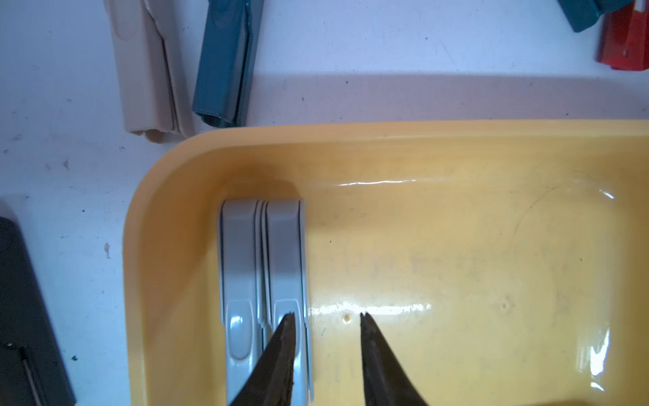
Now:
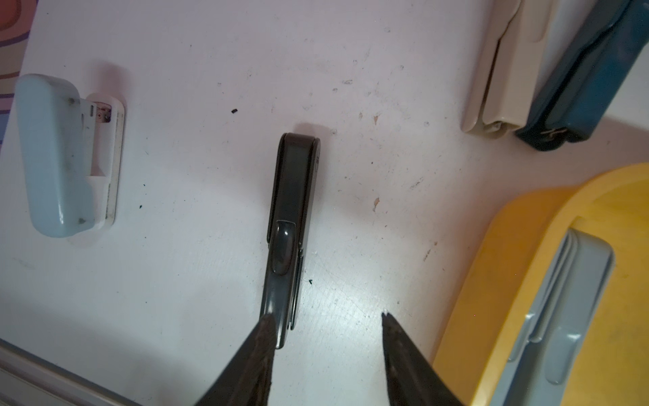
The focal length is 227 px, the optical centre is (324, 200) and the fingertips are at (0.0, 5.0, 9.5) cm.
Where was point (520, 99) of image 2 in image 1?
[138, 103]
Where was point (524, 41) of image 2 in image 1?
[116, 40]
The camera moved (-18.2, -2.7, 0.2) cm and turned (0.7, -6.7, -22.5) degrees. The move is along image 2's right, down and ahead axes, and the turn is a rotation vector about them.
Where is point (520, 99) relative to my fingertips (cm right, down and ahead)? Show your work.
Same point in image 1: (138, 103)
Lens distortion: small
Corrected for the turn = (138, 103) rotated by (-0.7, 6.7, 22.5) degrees = (224, 59)
Parallax in x = 224 - 520 = -296 px
Pixels from centre = 224 - 324 = -100 px
Depth = (focal length * move right - pixels from centre * move ahead) / parallax = (227 * (-18.2) - (-100) * 0.2) / (-296) = (-4131.4 - (-20)) / (-296) = -4111.4 / (-296) = 13.9 cm
Right of the camera ~ 12.0 cm
Down from the camera ~ -5.7 cm
From the fingertips = (right, down, depth) - fingertips = (12.0, -5.7, 13.9) - (0.0, 5.0, 9.5) = (12.0, -10.7, 4.4) cm
Between the fingers? no
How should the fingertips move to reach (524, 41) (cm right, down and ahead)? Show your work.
Same point in image 1: (116, 40)
Lens distortion: small
Corrected for the turn = (116, 40) rotated by (-0.7, 6.7, 22.5) degrees = (228, -1)
Parallax in x = 228 - 524 = -296 px
Pixels from centre = 228 - 324 = -96 px
Depth = (focal length * move right - pixels from centre * move ahead) / parallax = (227 * (-18.2) - (-96) * 0.2) / (-296) = (-4131.4 - (-19.2)) / (-296) = -4112.2 / (-296) = 13.9 cm
Right of the camera ~ 12.3 cm
Down from the camera ~ -9.1 cm
From the fingertips = (right, down, depth) - fingertips = (12.3, -9.1, 13.9) - (0.0, 5.0, 9.5) = (12.3, -14.1, 4.4) cm
Between the fingers? no
